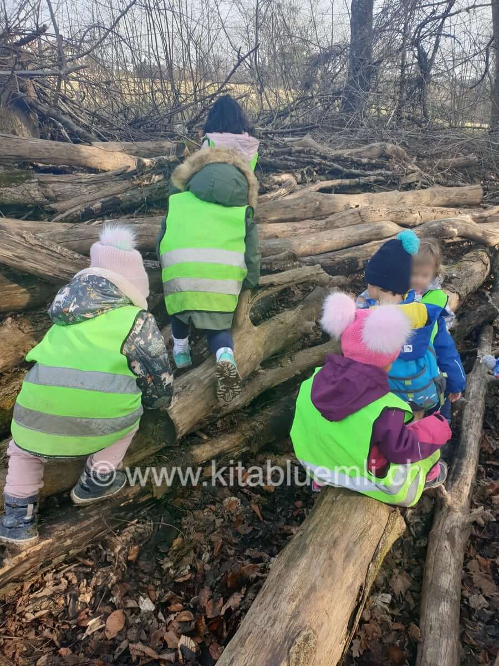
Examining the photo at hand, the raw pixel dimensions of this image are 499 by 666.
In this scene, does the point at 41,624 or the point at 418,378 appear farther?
the point at 418,378

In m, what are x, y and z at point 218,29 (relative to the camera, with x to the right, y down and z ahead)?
(-0.67, -6.46, 9.53)

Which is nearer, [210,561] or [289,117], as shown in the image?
[210,561]

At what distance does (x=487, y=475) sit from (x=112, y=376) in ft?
10.3

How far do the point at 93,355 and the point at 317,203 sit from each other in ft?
15.5

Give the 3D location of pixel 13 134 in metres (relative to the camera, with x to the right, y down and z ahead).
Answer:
(-3.36, -2.82, 6.35)

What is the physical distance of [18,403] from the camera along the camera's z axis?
101 inches

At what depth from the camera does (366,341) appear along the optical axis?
2.38 meters

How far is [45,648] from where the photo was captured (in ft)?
7.93

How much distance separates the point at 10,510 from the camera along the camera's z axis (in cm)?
252

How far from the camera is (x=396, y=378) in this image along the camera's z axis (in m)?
3.21

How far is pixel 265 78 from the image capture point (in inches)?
424

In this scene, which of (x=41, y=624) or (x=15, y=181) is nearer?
(x=41, y=624)

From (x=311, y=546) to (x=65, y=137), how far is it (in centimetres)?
692

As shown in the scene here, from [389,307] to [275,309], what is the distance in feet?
8.57

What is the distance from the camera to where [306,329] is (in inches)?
176

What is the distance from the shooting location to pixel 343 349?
2568mm

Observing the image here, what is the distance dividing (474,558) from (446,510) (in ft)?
1.12

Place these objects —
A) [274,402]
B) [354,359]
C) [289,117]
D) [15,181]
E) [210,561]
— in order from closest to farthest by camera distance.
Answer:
1. [354,359]
2. [210,561]
3. [274,402]
4. [15,181]
5. [289,117]

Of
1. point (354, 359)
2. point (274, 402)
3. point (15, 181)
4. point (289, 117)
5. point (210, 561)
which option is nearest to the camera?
point (354, 359)

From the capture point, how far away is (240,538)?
3.10 metres

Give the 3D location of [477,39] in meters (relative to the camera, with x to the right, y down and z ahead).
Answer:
(5.23, -6.75, 10.27)

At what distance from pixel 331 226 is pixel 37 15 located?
5315 millimetres
